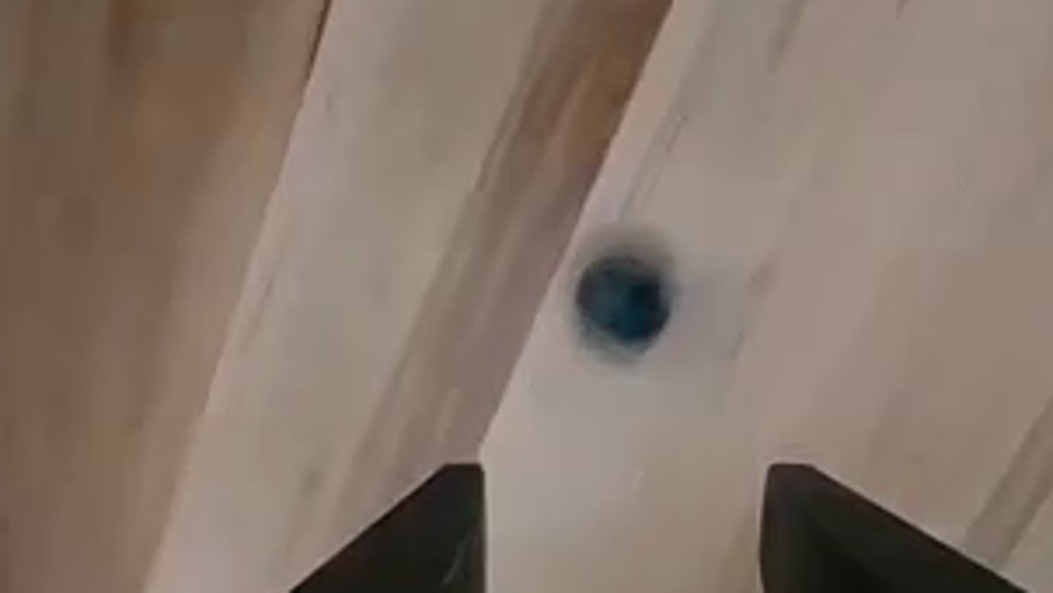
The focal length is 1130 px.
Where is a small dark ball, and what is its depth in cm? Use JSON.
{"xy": [622, 298], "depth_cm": 17.6}
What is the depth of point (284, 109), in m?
0.160
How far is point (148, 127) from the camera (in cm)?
16.0
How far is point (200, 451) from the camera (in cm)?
18.1
